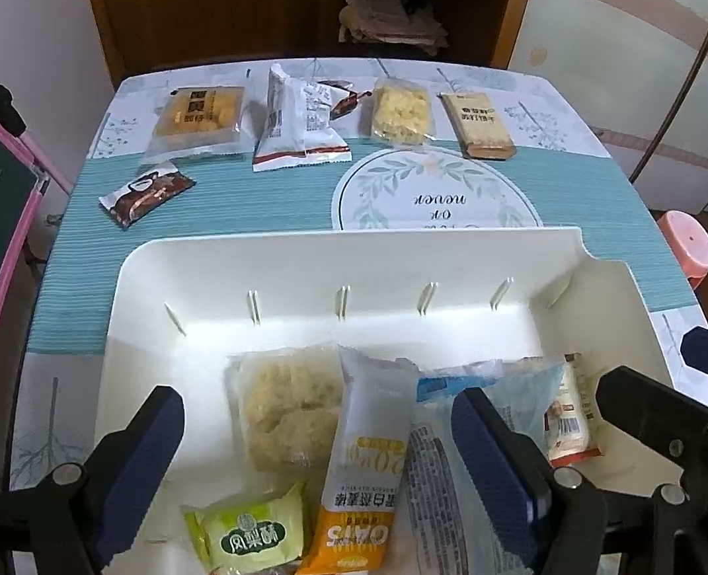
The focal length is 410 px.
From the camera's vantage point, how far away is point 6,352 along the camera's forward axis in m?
0.734

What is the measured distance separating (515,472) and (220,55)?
1683mm

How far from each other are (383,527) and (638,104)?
1.432 meters

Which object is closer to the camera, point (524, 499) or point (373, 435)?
point (524, 499)

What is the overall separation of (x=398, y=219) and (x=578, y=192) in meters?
0.232

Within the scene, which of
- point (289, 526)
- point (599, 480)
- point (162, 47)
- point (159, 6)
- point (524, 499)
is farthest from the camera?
point (162, 47)

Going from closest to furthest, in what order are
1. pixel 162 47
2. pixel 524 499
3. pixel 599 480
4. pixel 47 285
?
1. pixel 524 499
2. pixel 599 480
3. pixel 47 285
4. pixel 162 47

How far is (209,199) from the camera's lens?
342mm

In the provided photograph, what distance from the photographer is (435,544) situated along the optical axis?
0.592ft

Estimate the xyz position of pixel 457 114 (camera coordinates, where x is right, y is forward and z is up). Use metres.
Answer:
(0.125, 0.436, 0.200)

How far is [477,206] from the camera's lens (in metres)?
0.370

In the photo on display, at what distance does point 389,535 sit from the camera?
0.629 feet

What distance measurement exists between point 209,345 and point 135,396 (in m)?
0.081

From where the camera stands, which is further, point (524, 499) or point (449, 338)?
point (449, 338)

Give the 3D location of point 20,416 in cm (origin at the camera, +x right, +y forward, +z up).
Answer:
(-24.3, 21.4, -9.7)

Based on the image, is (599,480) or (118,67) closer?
(599,480)

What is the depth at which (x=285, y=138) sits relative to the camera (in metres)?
0.356

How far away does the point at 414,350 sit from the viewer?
0.282 metres

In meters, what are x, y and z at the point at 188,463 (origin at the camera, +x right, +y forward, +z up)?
(-0.101, 0.222, -0.111)

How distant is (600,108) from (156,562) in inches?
55.87

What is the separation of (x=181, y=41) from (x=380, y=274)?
152.7 cm

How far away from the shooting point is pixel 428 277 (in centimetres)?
26.5

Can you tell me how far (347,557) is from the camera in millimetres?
177
